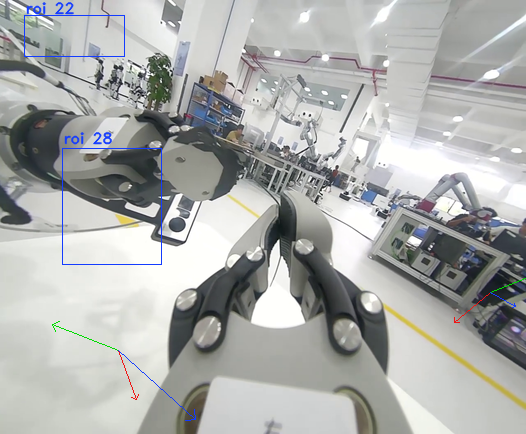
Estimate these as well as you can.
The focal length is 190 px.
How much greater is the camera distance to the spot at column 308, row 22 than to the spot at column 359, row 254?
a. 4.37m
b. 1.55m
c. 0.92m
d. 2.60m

b.

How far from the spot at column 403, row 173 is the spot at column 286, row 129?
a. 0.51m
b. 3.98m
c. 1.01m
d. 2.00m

b.

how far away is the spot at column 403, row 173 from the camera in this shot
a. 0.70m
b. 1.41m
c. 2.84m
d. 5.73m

d.

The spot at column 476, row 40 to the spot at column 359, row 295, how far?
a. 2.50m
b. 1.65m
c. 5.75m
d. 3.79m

c.

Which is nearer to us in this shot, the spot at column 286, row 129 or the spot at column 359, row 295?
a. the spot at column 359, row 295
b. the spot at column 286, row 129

a.

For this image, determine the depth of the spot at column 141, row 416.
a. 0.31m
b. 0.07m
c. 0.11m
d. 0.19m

d.

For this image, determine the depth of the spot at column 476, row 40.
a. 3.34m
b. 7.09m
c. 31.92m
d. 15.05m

a.

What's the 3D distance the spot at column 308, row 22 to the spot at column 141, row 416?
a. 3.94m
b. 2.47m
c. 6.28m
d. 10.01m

c.

